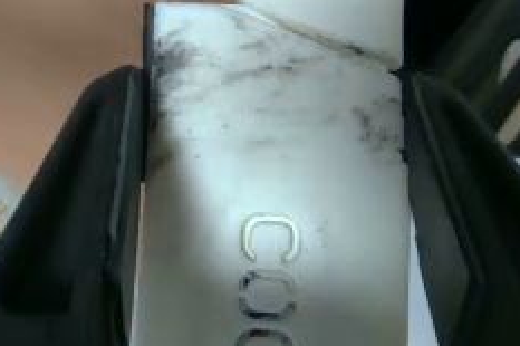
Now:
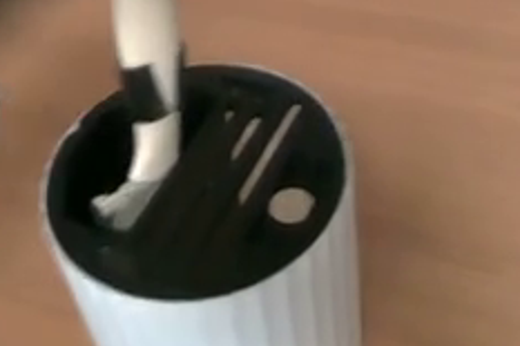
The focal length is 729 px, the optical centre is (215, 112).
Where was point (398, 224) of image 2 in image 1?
out of view
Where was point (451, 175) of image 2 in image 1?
out of view
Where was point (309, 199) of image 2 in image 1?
out of view
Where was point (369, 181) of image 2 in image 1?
out of view
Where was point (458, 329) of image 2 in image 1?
out of view
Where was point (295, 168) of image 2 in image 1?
out of view
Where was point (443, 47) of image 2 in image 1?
out of view
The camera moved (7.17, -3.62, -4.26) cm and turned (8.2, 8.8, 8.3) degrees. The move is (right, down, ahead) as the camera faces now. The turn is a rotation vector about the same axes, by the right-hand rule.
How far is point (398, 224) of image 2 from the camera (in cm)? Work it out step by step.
Same point in image 1: out of view, so can't triangulate
Depth by eye ≈ 53.0 cm
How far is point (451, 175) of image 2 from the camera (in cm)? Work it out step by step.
Same point in image 1: out of view, so can't triangulate
Depth by eye ≈ 55.4 cm
